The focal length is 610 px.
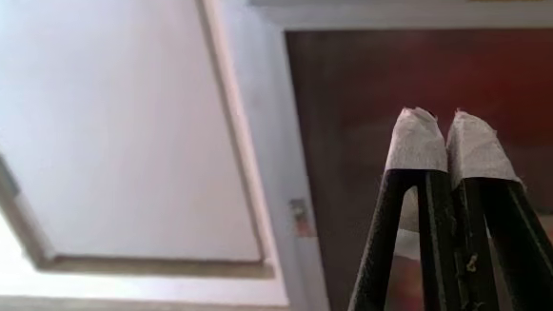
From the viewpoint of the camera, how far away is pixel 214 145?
1237 mm

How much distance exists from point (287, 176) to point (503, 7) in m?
0.410

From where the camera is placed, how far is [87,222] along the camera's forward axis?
1.457 meters

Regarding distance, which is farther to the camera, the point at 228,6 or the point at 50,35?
the point at 50,35

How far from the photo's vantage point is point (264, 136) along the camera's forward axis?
916mm

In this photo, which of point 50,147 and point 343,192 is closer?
point 343,192

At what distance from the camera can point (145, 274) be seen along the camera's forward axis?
4.889ft

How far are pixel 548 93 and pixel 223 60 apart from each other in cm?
56.7

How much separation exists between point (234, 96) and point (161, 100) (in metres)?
0.138

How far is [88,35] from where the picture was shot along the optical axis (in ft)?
3.726

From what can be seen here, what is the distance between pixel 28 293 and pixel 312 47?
113.3 cm

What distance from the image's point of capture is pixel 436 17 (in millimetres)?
734

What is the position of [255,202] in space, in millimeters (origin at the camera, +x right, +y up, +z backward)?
(-37, -96, -1317)

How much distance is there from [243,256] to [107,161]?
35.5 cm

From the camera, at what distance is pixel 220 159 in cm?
126.0

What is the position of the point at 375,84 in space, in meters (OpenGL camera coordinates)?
(0.133, 0.095, -0.817)

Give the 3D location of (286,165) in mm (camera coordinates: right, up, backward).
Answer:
(19, -14, -942)

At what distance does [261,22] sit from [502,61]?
307 millimetres

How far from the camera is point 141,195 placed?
1367mm

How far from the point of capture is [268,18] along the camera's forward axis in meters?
0.789
